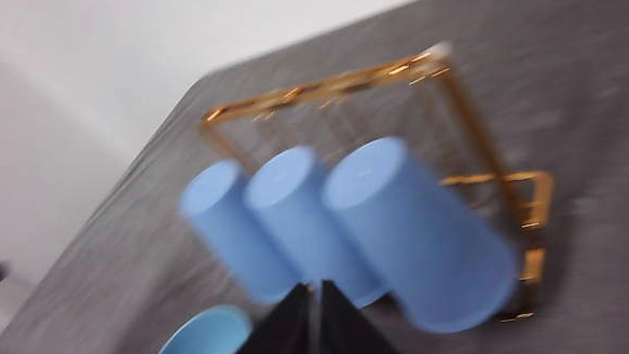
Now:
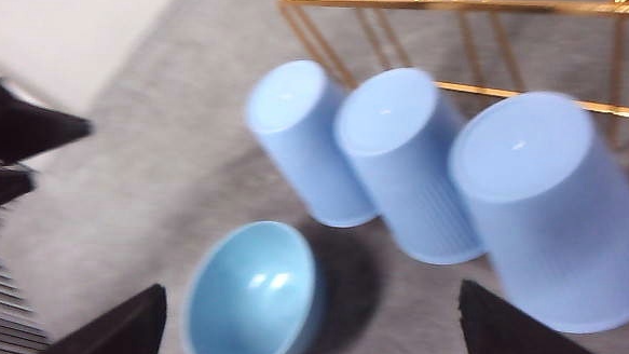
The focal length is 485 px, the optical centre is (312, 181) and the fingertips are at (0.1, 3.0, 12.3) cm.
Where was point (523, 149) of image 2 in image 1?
[368, 173]
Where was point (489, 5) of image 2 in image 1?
[333, 92]
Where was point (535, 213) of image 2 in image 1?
[378, 207]
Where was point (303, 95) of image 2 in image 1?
[223, 181]
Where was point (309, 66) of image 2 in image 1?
[227, 162]
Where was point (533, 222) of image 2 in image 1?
[379, 216]
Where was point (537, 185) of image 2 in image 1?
[376, 188]
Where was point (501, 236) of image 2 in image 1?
[368, 239]
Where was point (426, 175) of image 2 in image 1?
[318, 216]
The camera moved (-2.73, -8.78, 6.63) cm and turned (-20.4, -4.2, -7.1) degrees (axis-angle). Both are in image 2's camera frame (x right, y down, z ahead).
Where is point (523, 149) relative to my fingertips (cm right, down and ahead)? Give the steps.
Same point in image 1: (368, 173)
Lens distortion: small
Without the rotation = (368, 173) rotated by (20.4, 4.2, 7.1) degrees = (422, 1)
Parallax in y = 1 − 149 = -148 px
Pixels from centre = 1 − 181 = -180 px
Depth = (focal length × move down − pixels from centre × move ahead) / parallax = (485 × (-8.78) − (-180) × 6.63) / (-148) = (-4258.3 − (-1193.4)) / (-148) = -3064.9 / (-148) = 20.7 cm
Right of the camera = (x − centre x) × depth / focal length = (523 − 312) × 20.7 / 485 = 9.0 cm
Down from the camera = (y − centre y) × depth / focal length = (149 − 181) × 20.7 / 485 = -1.4 cm
Offset = (right, down, depth) − fingertips = (9.0, -1.4, 20.7) − (0.1, 3.0, 12.3) = (8.9, -4.4, 8.4) cm
Would the fingertips close on that exact spot? no
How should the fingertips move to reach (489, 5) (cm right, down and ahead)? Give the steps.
Same point in image 1: (333, 92)
Lens distortion: small
Without the rotation = (333, 92) rotated by (20.4, 4.2, 7.1) degrees = (399, -103)
Parallax in y = -103 − 5 = -108 px
Pixels from centre = -103 − 181 = -284 px
Depth = (focal length × move down − pixels from centre × move ahead) / parallax = (485 × (-8.78) − (-284) × 6.63) / (-108) = (-4258.3 − (-1882.92)) / (-108) = -2375.38 / (-108) = 22.0 cm
Right of the camera ≈ 7.9 cm
Down from the camera ≈ -7.9 cm
Offset = (right, down, depth) − fingertips = (7.9, -7.9, 22.0) − (0.1, 3.0, 12.3) = (7.8, -10.9, 9.7) cm
Would the fingertips close on that exact spot? no
